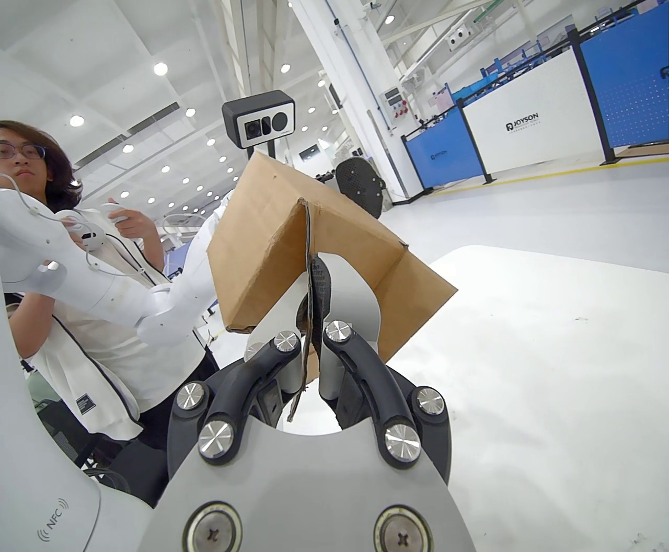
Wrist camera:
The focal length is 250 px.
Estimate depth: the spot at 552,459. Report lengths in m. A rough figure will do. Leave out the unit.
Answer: 0.2
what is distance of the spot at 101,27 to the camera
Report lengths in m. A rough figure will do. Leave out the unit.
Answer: 2.6
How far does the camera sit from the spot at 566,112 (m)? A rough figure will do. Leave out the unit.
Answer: 2.1
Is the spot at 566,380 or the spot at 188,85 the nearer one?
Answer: spot at 566,380
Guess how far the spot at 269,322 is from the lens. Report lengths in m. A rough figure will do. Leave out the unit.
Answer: 0.1
